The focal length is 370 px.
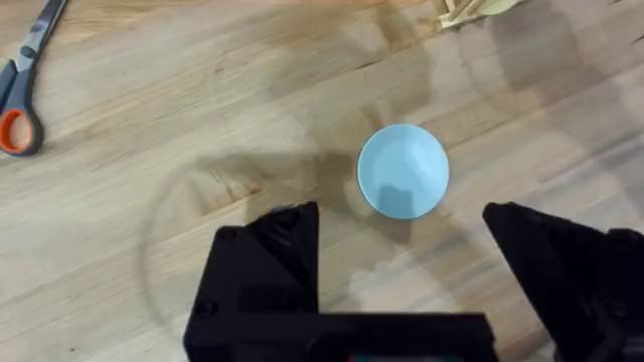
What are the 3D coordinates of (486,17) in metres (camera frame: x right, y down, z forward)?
(0.216, -0.215, 0.472)

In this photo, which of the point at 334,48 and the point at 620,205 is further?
the point at 620,205

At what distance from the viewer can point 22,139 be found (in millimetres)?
384

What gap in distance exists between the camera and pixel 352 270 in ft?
1.43

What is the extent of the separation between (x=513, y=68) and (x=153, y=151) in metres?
0.46

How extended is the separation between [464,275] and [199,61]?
406 mm

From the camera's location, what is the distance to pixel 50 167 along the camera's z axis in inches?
15.35

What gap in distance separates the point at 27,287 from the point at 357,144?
38.8 cm

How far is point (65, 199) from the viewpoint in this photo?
1.283ft

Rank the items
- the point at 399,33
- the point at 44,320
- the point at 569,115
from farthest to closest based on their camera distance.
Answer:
the point at 569,115 > the point at 399,33 > the point at 44,320

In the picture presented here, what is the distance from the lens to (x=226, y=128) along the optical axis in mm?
419

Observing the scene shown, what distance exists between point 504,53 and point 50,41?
535 mm

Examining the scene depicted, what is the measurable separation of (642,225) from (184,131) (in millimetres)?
605

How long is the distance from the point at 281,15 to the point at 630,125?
0.49 m

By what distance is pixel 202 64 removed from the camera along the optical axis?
0.42 meters

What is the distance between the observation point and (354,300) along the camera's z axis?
0.43m

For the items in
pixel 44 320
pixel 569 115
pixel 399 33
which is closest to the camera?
pixel 44 320

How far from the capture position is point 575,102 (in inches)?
19.17

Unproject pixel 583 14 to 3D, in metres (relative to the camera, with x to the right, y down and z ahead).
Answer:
(0.356, -0.229, 0.494)

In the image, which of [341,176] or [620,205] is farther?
[620,205]

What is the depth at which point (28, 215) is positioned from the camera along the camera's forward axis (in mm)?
385

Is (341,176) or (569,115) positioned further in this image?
(569,115)

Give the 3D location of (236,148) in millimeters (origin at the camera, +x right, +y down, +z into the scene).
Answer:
(-94, -42, 420)
